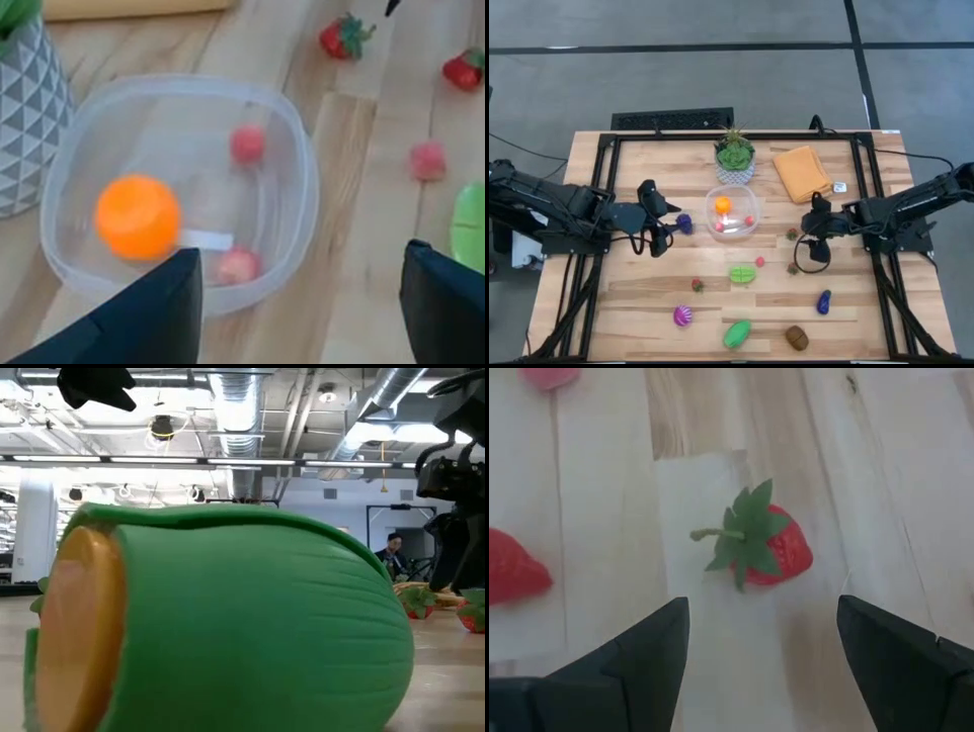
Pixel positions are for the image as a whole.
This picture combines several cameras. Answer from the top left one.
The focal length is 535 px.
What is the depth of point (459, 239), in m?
0.339
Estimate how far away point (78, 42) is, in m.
0.481
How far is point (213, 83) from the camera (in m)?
0.397
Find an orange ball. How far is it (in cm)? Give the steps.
Pixel: (135, 218)
Edges: (94, 218), (181, 218)
Size in pixels = 181 - 94 = 87 px
Actual size ≈ 5.4 cm
Depth = focal length * actual size / size in pixels = 535 * 5.4 / 87 = 33.2 cm
